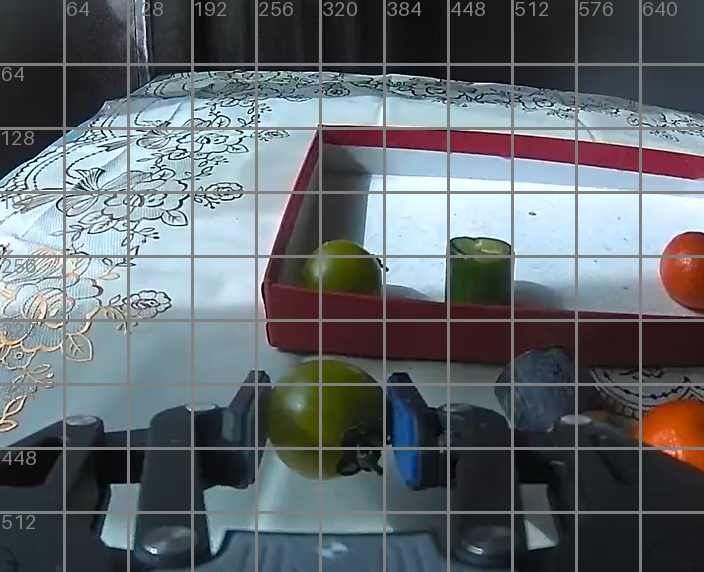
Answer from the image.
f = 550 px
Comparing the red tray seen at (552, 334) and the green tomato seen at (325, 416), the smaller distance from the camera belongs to the green tomato.
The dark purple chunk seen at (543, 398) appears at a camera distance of 17.6 cm.
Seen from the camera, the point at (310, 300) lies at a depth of 21.1 cm.
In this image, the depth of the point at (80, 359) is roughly 21.9 cm.
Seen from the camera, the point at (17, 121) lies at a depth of 64.0 cm.
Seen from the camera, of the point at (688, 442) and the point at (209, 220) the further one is the point at (209, 220).
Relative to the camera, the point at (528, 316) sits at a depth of 20.4 cm.
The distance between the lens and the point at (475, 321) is 20.9 cm.
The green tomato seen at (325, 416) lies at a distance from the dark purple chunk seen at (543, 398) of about 8.5 cm.
